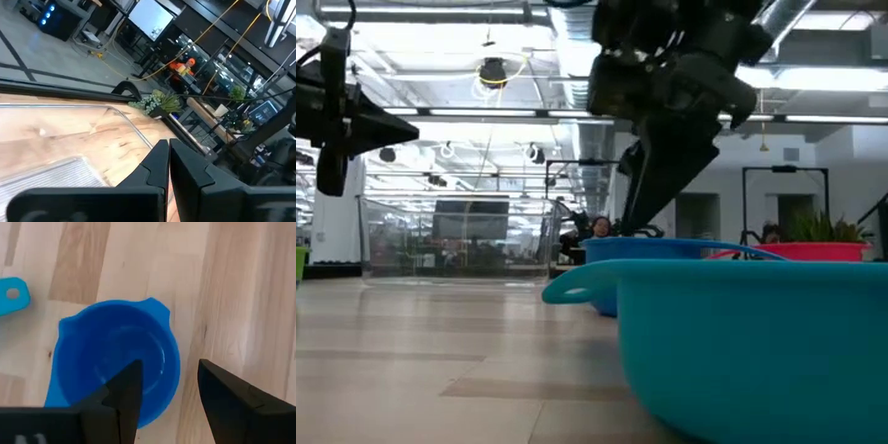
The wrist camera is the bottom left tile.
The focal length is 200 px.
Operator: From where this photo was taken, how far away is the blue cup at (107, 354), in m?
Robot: 0.164 m
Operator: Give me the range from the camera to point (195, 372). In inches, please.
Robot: 6.2 in
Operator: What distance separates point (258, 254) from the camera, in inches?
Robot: 6.3 in
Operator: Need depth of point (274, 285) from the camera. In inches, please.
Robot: 6.1 in
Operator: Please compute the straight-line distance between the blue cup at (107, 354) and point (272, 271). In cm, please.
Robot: 14.8 cm
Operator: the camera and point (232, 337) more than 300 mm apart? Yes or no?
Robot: no
